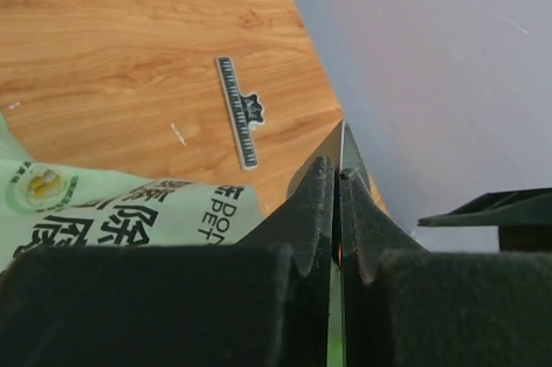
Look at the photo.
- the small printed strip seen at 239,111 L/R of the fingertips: Left.
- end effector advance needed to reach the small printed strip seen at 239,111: 11 in.
